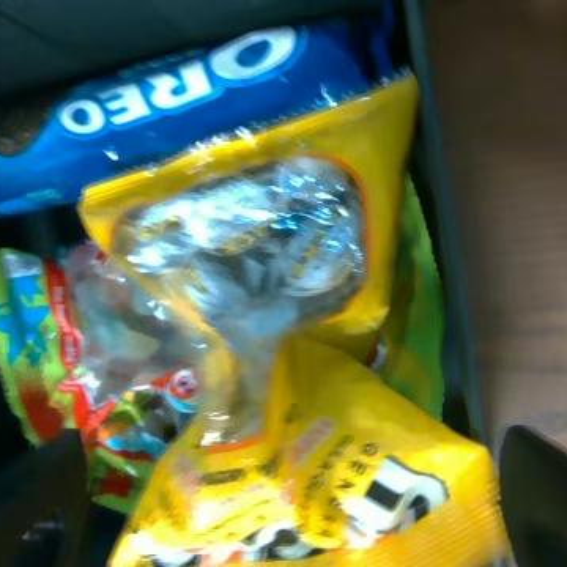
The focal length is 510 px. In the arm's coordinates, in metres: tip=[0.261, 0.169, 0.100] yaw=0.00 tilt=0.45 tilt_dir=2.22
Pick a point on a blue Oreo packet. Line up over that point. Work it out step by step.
Blue Oreo packet: pixel (37, 148)
Going straight down, the gripper lands at: (339, 392)
Gap right in the picture ≈ -0.114 m
Gap up in the picture ≈ 0.076 m
Picture right, in the arm's axes = (cos(yaw), sin(yaw)) = (cos(0.00), sin(0.00)) = (1.000, 0.000)
Picture up, in the arm's axes = (-sin(yaw), cos(yaw)) = (0.000, 1.000)
Move = gap right * picture right + gap up * picture up = -0.114 * (1.000, 0.000) + 0.076 * (0.000, 1.000) = (-0.114, 0.076) m
Goal = tip + move = (0.261, 0.169) + (-0.114, 0.076) = (0.147, 0.245) m
Length of the move = sqrt((-0.114)^2 + 0.076^2) = 0.137 m
Already lined up (within 0.02 m)? 0.137 >= 0.02, so no
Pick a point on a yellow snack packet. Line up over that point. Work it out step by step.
Yellow snack packet: pixel (359, 487)
Going straight down, the gripper lands at: (339, 392)
Gap right in the picture ≈ 0.008 m
Gap up in the picture ≈ -0.021 m
Picture right, in the arm's axes = (cos(yaw), sin(yaw)) = (cos(0.00), sin(0.00)) = (1.000, 0.000)
Picture up, in the arm's axes = (-sin(yaw), cos(yaw)) = (0.000, 1.000)
Move = gap right * picture right + gap up * picture up = 0.008 * (1.000, 0.000) + (-0.021) * (0.000, 1.000) = (0.008, -0.021) m
Goal = tip + move = (0.261, 0.169) + (0.008, -0.021) = (0.269, 0.148) m
Length of the move = sqrt(0.008^2 + (-0.021)^2) = 0.022 m
Already lined up (within 0.02 m)? 0.022 >= 0.02, so no
